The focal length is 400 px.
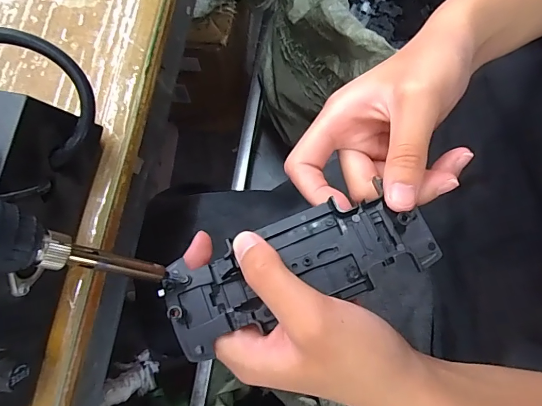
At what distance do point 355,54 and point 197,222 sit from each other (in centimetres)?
36.6

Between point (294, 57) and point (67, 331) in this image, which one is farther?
point (294, 57)

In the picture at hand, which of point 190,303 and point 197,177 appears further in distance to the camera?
point 197,177

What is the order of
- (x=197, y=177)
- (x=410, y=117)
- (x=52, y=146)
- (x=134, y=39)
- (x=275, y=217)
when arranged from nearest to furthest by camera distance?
(x=52, y=146) → (x=410, y=117) → (x=134, y=39) → (x=275, y=217) → (x=197, y=177)

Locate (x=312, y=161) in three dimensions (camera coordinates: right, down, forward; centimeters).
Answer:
(2.1, -2.2, 20.6)

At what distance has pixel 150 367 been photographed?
2.290 ft

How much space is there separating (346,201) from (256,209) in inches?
9.25

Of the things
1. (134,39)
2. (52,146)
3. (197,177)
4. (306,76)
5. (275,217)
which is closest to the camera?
(52,146)

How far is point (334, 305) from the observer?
16.7 cm

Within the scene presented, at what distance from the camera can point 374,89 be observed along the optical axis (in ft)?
0.658

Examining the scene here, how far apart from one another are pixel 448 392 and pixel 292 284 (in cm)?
8.6

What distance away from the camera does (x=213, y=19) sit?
2.386ft

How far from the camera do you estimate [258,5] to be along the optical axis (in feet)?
2.796

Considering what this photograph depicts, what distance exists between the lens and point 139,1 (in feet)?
0.730

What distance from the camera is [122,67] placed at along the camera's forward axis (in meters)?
0.215

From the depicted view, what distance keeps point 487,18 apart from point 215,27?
1.928 ft

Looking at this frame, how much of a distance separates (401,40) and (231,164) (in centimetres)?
54.6

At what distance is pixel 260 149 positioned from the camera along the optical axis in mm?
1047

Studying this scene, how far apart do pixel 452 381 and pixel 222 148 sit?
3.046 ft

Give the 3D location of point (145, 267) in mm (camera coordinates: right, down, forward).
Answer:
(-53, 27, 167)

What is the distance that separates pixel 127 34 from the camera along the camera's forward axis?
21.9cm

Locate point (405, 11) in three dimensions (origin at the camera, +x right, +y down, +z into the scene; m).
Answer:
(0.234, -0.335, 0.693)

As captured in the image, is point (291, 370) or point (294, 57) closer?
point (291, 370)
